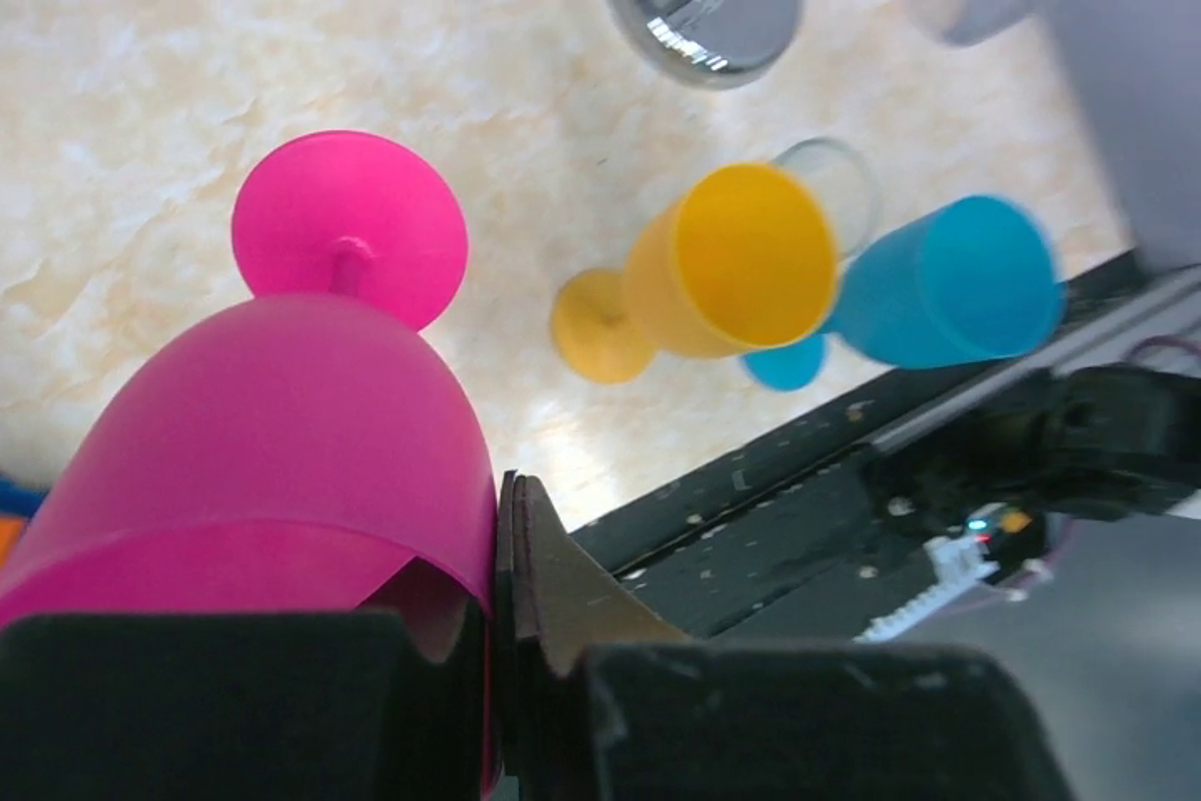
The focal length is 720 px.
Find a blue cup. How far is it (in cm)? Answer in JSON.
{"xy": [953, 291], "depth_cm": 37.8}
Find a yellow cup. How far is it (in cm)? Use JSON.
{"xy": [721, 291], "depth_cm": 33.9}
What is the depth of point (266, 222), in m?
0.222
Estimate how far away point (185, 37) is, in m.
0.415
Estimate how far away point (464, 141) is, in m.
0.455
